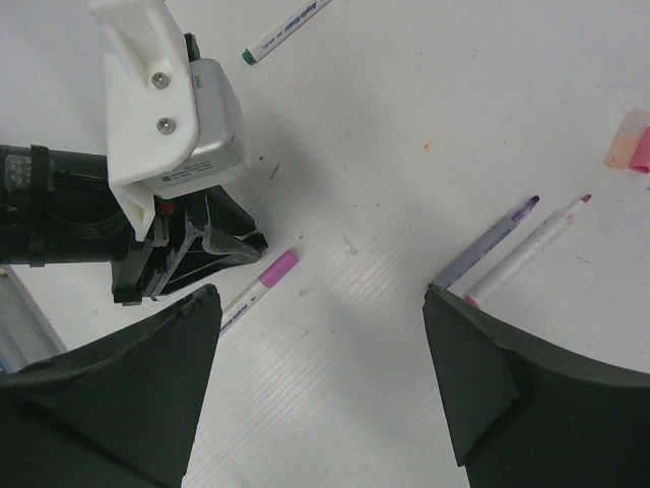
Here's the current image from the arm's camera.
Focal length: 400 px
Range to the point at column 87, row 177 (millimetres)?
I'd say 185 mm.
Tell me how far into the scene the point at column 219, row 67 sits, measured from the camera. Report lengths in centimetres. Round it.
15 cm.
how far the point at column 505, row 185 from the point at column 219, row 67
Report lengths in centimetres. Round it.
Around 21 cm, point to point.
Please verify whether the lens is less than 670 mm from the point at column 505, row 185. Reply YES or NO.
YES
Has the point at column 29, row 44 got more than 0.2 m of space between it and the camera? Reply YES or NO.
YES
